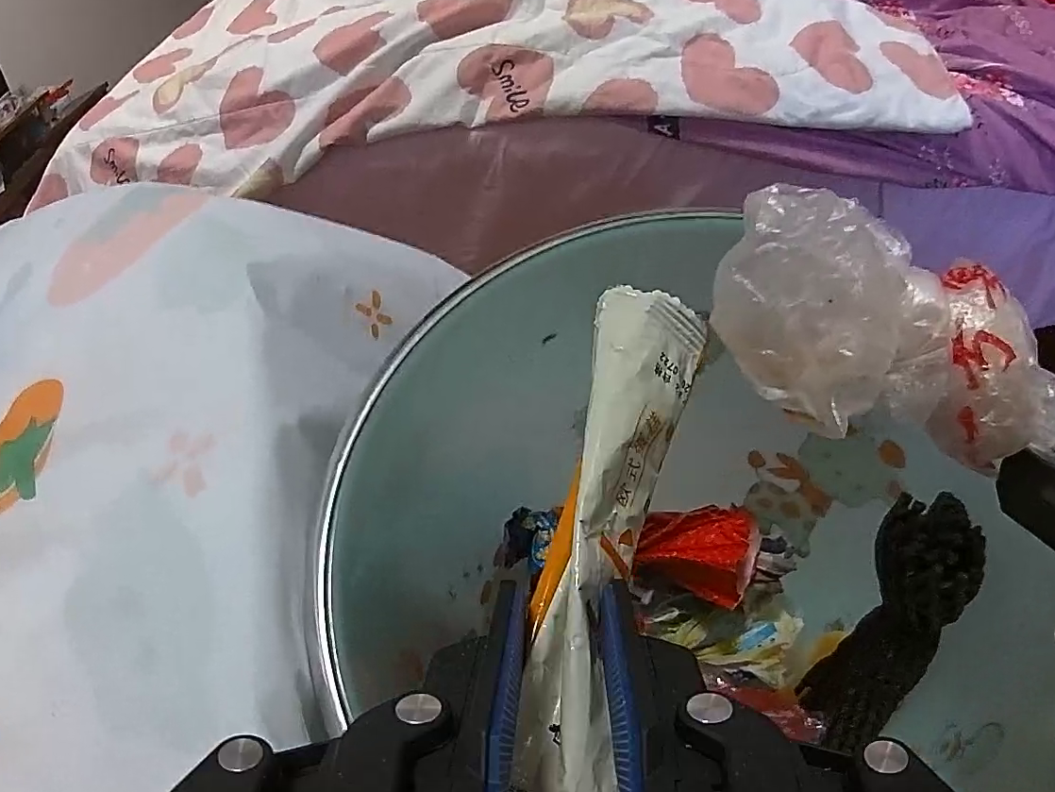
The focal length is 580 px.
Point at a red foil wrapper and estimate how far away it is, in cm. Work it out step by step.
Pixel: (693, 553)
Endpoints: (683, 588), (713, 506)
Apparent span = √((713 - 683)² + (588 - 506)²) = 87 px
True span ≈ 4.4 cm
Distance from the camera = focal length · true span / apparent span = 580 · 4.4 / 87 = 29.3 cm
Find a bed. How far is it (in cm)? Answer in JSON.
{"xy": [560, 43], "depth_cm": 53.0}
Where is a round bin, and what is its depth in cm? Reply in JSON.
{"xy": [372, 440], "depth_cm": 14.6}
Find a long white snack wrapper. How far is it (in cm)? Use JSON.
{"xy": [636, 421], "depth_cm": 13.2}
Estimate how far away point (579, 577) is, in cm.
11.9
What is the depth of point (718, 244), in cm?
18.7
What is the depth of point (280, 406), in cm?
14.0
